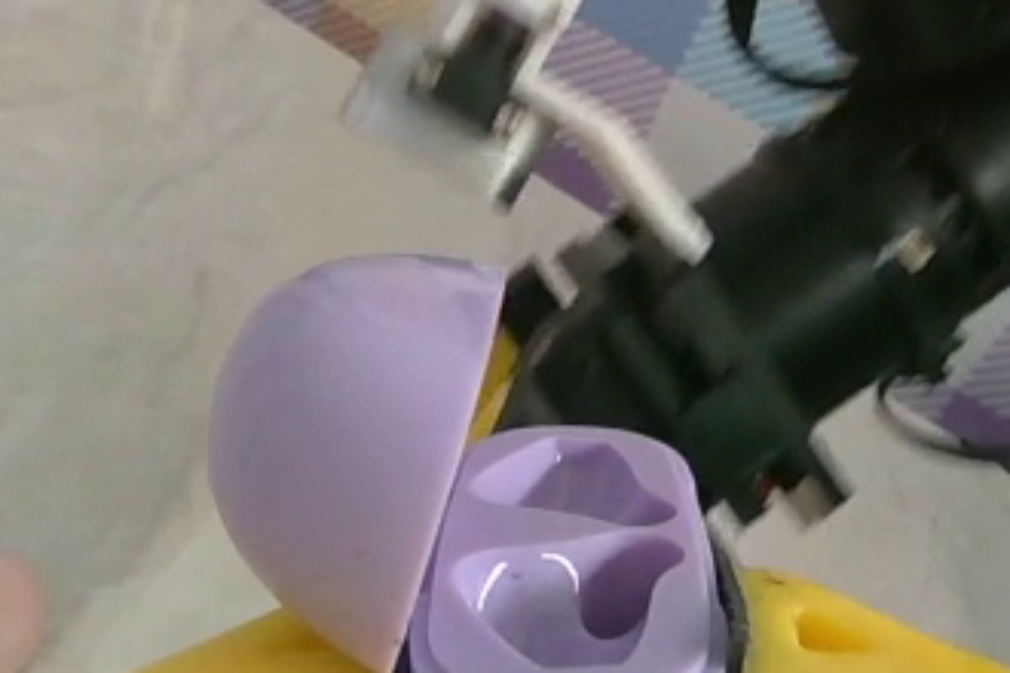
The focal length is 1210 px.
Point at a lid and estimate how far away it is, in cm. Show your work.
Pixel: (350, 383)
Edge pixels: (282, 604), (392, 257)
Size in pixels = sqrt((392 - 282)**2 + (604 - 257)**2) = 364 px
True size ~ 2.2 cm
Distance from the camera = focal length * true size / size in pixels = 1210 * 2.2 / 364 = 7.3 cm
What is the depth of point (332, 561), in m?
0.068
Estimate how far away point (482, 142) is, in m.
0.241
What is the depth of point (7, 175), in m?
0.596
